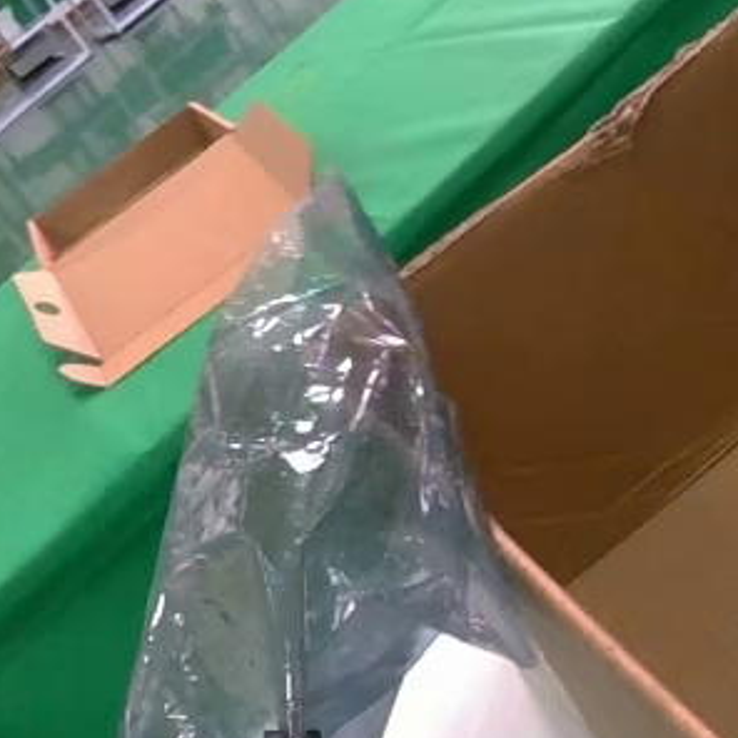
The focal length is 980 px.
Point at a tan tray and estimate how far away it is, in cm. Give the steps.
Pixel: (163, 238)
Endpoints: (36, 327), (299, 137)
Apparent size = sqrt((299 - 36)^2 + (327 - 137)^2) = 324 px
Actual size ≈ 29.4 cm
Depth = focal length * actual size / apparent size = 980 * 29.4 / 324 = 88.9 cm
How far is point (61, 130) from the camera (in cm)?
601.0
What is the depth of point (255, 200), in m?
0.91
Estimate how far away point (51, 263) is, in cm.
103.9
